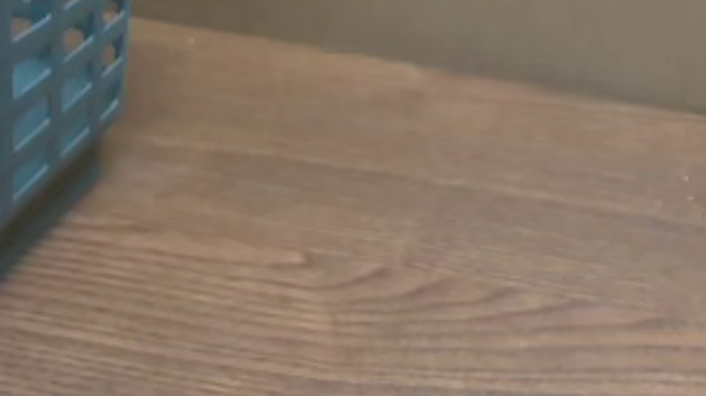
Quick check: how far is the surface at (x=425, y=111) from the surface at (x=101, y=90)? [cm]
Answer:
about 22.6 cm
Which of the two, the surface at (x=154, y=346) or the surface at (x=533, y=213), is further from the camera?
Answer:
the surface at (x=533, y=213)
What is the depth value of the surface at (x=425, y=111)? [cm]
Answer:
about 55.8 cm
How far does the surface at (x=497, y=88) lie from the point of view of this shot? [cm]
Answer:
about 59.8 cm
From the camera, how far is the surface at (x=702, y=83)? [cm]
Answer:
about 58.9 cm
